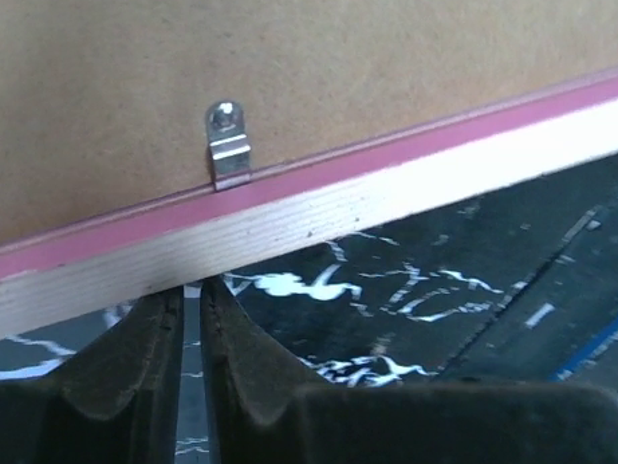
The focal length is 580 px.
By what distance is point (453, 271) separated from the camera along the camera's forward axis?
0.191 metres

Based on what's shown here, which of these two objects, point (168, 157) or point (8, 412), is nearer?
point (8, 412)

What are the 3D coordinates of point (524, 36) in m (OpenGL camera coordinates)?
(0.049, 0.045, -0.142)

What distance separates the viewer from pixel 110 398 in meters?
0.068

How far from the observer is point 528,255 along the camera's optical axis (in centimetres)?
20.2

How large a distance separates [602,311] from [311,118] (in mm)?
172

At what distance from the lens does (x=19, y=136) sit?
10.1cm

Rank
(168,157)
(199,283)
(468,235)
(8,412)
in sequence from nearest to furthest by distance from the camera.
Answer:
(8,412), (168,157), (199,283), (468,235)

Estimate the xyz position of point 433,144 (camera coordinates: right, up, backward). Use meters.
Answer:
(0.029, 0.021, -0.145)

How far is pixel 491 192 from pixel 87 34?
0.396 feet

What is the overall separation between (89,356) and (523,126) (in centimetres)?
11.7

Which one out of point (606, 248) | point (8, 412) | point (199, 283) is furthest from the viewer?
point (606, 248)

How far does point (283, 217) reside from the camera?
0.136 metres

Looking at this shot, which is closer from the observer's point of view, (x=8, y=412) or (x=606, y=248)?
(x=8, y=412)

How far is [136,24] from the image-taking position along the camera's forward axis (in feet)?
0.322

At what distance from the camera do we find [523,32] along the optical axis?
141 millimetres

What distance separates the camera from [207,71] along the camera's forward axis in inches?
4.36

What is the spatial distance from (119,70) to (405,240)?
9.9 cm

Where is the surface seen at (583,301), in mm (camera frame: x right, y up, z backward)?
(99, -25, -237)

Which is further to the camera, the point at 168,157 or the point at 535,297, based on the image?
the point at 535,297

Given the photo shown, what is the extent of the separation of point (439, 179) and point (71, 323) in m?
0.099

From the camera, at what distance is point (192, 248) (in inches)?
5.13

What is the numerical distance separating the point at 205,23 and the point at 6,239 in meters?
0.061
